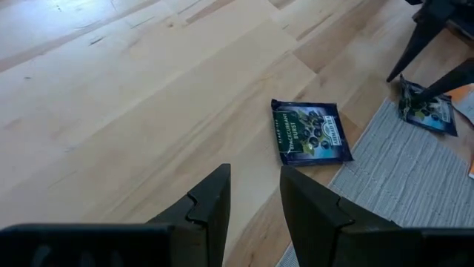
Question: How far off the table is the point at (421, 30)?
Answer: About 55 millimetres

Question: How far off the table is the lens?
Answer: About 190 millimetres

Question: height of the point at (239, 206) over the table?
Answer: About 0 millimetres

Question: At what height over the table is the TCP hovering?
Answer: About 88 millimetres

